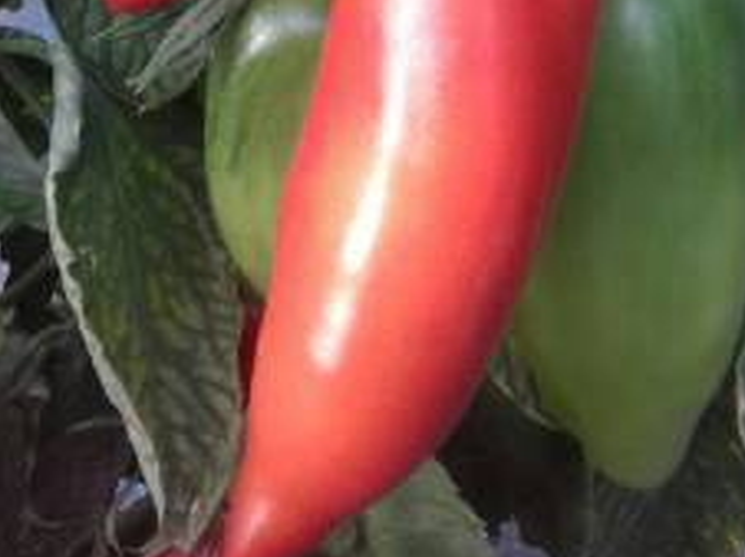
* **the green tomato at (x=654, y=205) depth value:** 506 millimeters
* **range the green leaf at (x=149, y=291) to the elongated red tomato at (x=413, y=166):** 131 millimeters
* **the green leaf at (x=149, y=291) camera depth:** 557 millimeters
